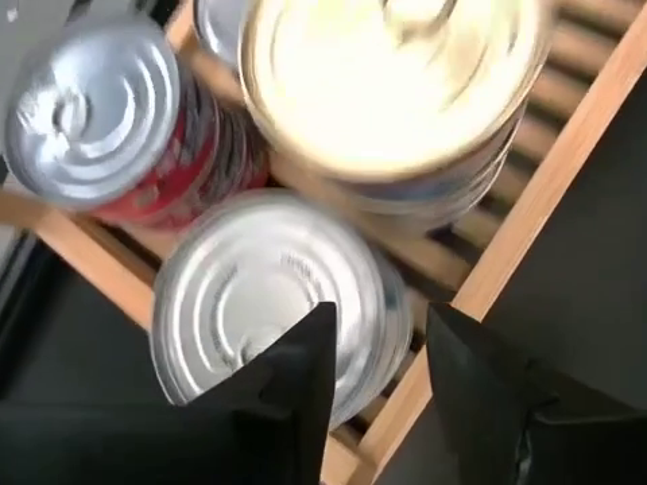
Tell me: the point at (x=109, y=140) or the point at (x=267, y=388), which is nearer the camera?
(A) the point at (x=109, y=140)
(B) the point at (x=267, y=388)
(B)
At what distance from the camera does the point at (x=531, y=383) appear?
(A) 4.9 inches
(B) 1.3 inches
(C) 0.6 inches
(D) 2.5 inches
(D)
As seen in the photo, which lies farther from the camera: the point at (x=394, y=191) or the point at (x=240, y=119)?
(A) the point at (x=394, y=191)
(B) the point at (x=240, y=119)
(B)
